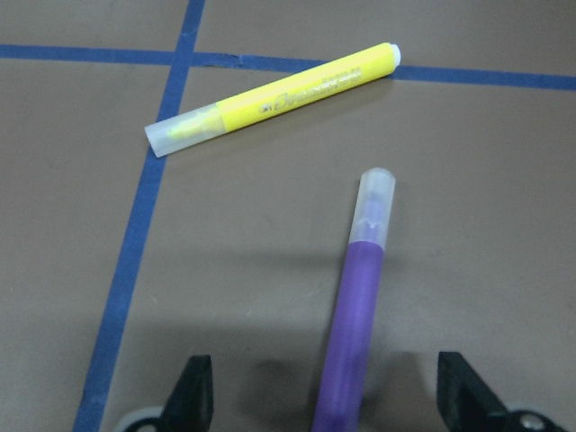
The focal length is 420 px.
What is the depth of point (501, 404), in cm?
11.0
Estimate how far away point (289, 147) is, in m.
0.20
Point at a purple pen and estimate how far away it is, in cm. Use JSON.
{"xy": [337, 413], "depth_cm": 14.9}
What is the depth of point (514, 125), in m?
0.21
